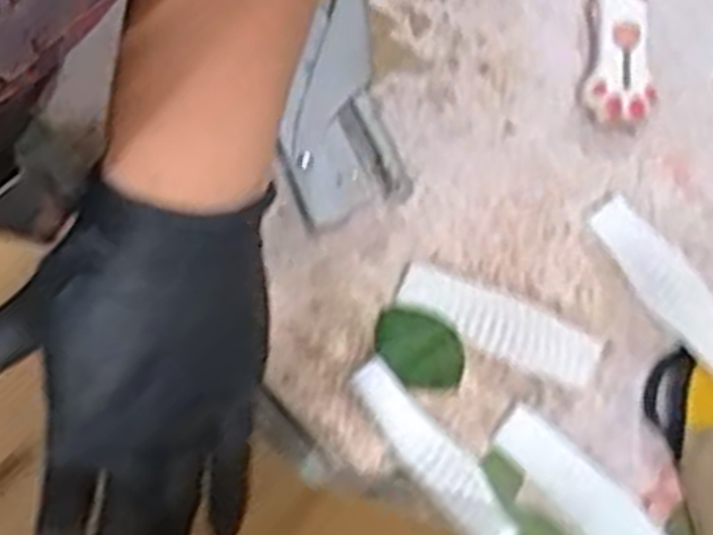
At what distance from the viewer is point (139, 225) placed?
0.33m

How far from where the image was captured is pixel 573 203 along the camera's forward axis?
524 mm

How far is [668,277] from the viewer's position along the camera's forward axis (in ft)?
1.69

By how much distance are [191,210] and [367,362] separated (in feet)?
0.57

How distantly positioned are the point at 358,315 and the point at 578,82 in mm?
155

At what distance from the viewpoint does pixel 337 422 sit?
490mm

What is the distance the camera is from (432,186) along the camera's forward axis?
1.667 ft

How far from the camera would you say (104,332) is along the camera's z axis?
34.5 centimetres

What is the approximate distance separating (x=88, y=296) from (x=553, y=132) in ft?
0.87

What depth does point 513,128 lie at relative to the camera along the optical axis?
52.1cm

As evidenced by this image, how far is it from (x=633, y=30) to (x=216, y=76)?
0.27 meters

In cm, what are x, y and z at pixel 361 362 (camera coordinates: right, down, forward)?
(0.0, 4.0, 48.8)

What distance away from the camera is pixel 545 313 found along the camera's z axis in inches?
19.78

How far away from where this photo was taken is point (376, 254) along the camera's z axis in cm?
50.1

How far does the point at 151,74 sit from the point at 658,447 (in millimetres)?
302

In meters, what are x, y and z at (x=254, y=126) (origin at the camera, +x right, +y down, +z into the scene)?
(-0.032, -0.044, 0.330)

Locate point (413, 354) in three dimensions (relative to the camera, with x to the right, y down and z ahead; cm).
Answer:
(2.3, 3.6, 49.3)
